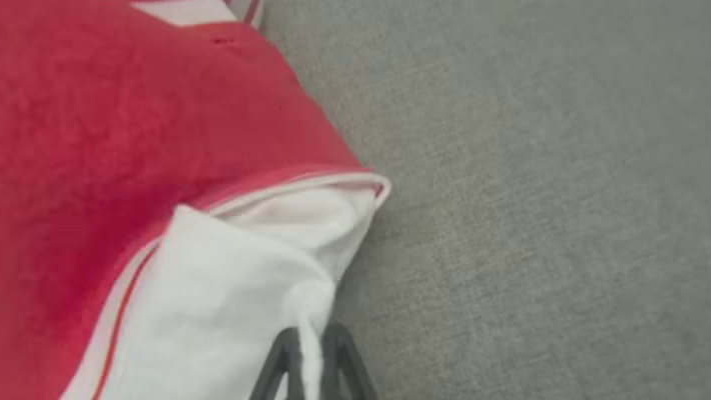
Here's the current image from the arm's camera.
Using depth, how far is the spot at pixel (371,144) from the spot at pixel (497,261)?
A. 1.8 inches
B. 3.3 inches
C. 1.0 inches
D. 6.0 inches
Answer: A. 1.8 inches
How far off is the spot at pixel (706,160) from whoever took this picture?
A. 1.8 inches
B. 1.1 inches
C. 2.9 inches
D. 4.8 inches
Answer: D. 4.8 inches
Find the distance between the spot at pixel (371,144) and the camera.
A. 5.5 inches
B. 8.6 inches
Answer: A. 5.5 inches
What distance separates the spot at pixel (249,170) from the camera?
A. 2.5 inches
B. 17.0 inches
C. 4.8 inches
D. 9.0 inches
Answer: C. 4.8 inches
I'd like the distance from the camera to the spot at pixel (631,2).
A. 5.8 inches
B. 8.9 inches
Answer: A. 5.8 inches
